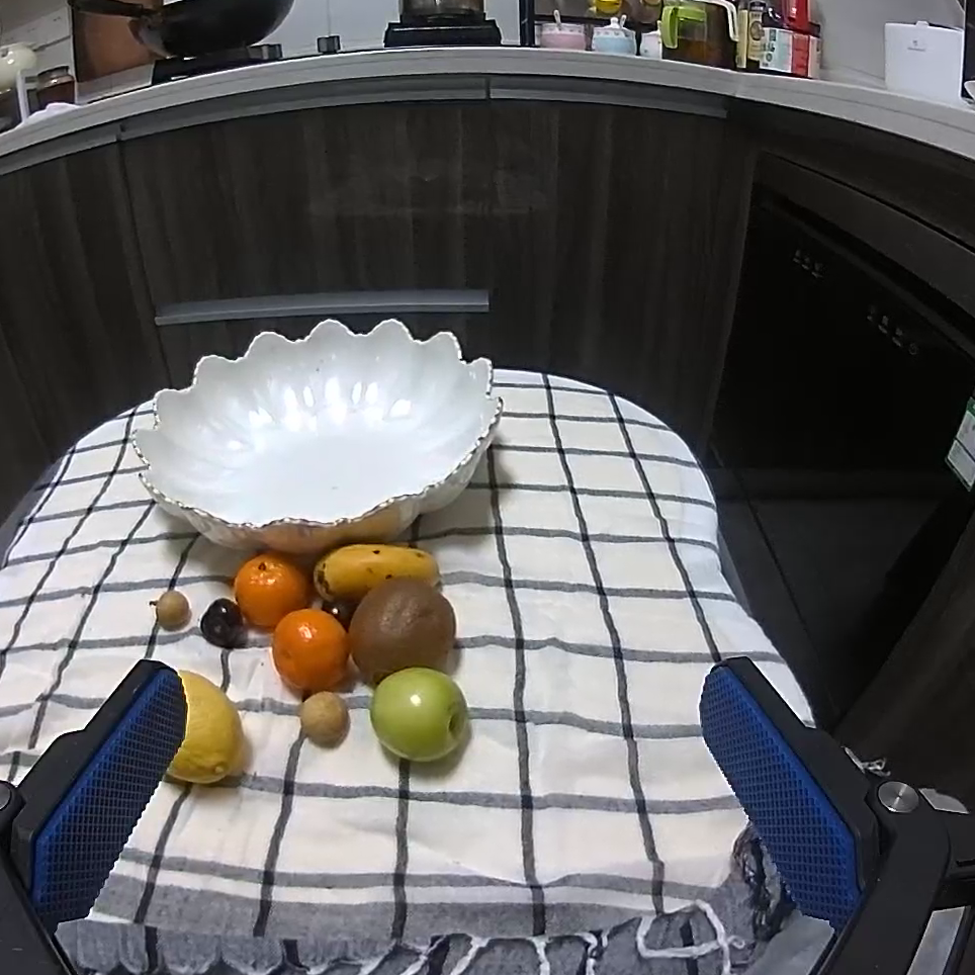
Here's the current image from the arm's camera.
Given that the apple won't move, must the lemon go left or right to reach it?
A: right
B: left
A
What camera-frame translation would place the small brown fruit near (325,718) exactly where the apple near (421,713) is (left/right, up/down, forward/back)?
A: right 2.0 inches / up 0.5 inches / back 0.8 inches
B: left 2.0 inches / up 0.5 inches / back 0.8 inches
A
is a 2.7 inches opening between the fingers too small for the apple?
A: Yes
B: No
B
